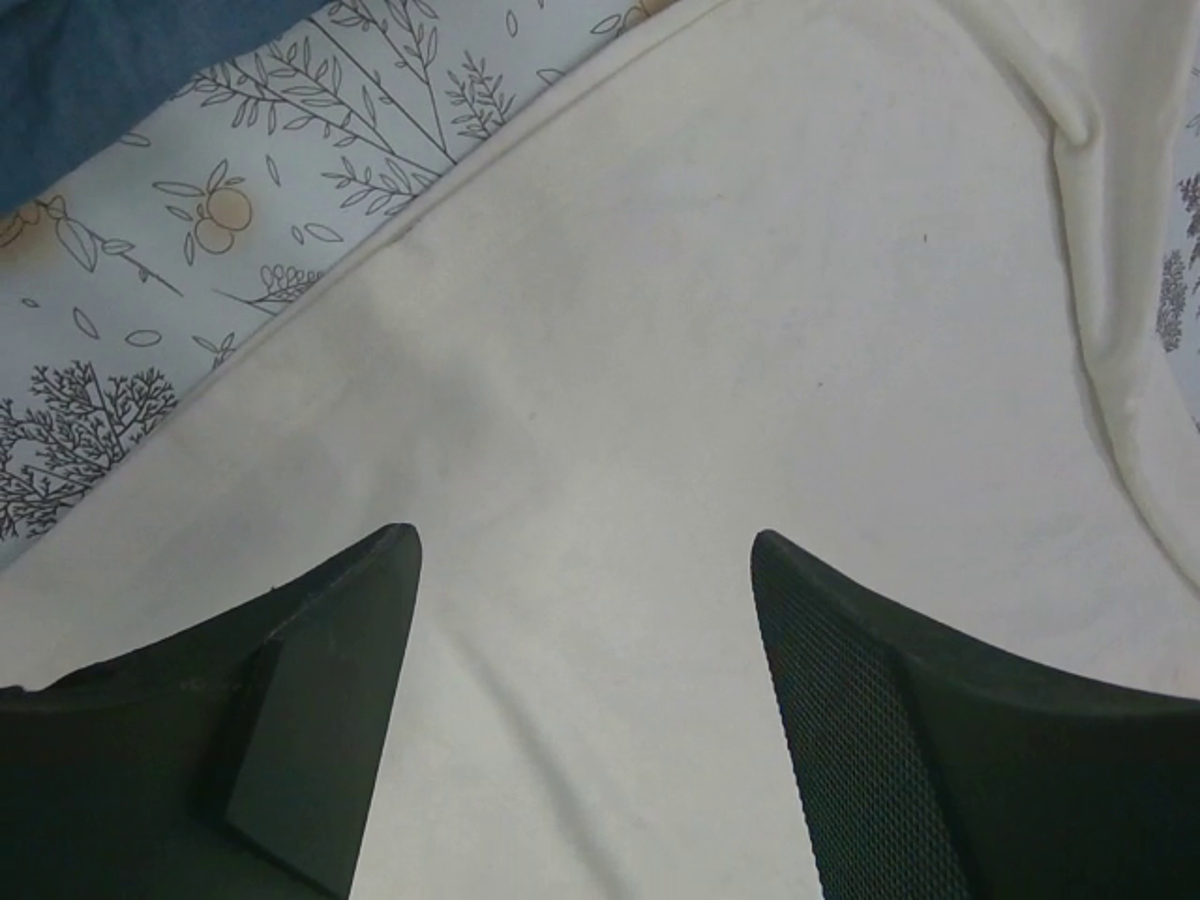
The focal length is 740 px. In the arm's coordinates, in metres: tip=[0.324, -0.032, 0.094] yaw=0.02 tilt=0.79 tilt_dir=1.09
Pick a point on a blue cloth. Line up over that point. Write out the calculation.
Blue cloth: pixel (89, 66)
Going straight down, the gripper lands at: (469, 470)
Error right in the picture ≈ -0.081 m
Error up in the picture ≈ 0.095 m
Picture right, in the arm's axes = (cos(yaw), sin(yaw)) = (cos(0.02), sin(0.02)) = (1.000, 0.020)
Picture up, in the arm's axes = (-sin(yaw), cos(yaw)) = (-0.020, 1.000)
Move = error right · picture right + error up · picture up = -0.081 · (1.000, 0.020) + 0.095 · (-0.020, 1.000) = (-0.083, 0.093) m
Target = tip + move = (0.324, -0.032) + (-0.083, 0.093) = (0.241, 0.061) m
Length of the move = √((-0.083)² + 0.093²) = 0.125 m
Lined up before moving (within 0.02 m)? 0.125 ≥ 0.02, so no
